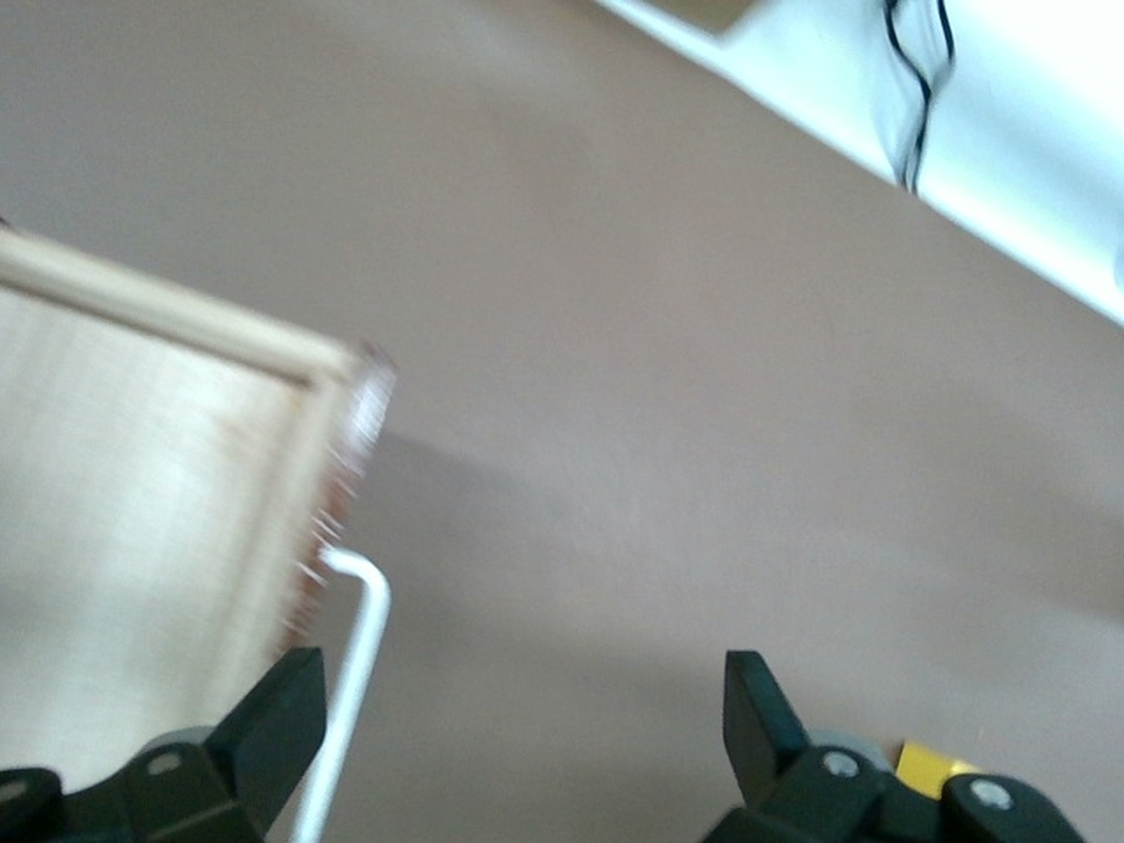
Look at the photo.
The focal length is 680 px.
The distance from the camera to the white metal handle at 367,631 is 425 millimetres.
